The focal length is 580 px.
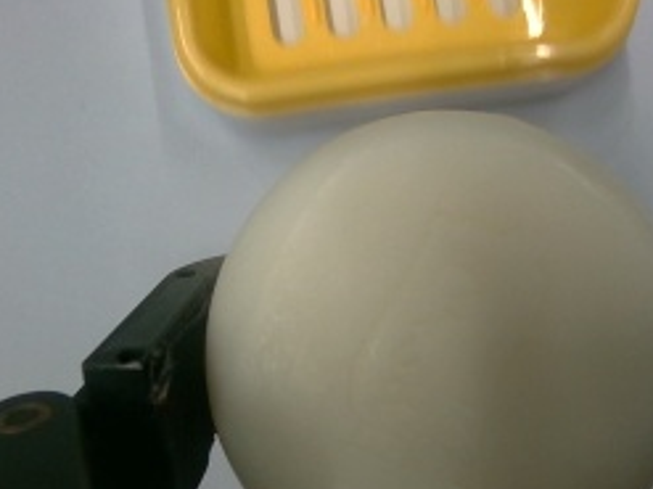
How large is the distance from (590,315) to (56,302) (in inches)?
7.00

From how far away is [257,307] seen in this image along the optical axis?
0.214 ft

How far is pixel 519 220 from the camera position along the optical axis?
0.060m

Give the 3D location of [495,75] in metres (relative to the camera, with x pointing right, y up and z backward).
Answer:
(0.047, 0.047, -0.158)

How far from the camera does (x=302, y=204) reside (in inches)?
2.65

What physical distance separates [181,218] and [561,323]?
0.506ft

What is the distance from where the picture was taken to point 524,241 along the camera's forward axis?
5.9 centimetres

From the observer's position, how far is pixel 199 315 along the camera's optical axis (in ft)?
0.250

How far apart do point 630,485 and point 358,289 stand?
3.9cm

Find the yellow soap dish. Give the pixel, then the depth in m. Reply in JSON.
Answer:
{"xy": [392, 33], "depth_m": 0.185}

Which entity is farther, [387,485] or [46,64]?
[46,64]

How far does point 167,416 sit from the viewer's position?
6.4 centimetres

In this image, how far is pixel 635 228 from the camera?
0.064 metres

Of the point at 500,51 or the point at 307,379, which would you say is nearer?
the point at 307,379

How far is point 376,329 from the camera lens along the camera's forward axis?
6.0 cm

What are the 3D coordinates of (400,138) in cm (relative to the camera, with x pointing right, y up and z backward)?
(0.9, 1.3, -6.9)

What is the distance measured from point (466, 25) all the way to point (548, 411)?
0.507 ft

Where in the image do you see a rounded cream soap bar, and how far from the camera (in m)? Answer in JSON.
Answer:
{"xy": [445, 360], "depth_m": 0.059}

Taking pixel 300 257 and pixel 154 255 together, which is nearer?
pixel 300 257
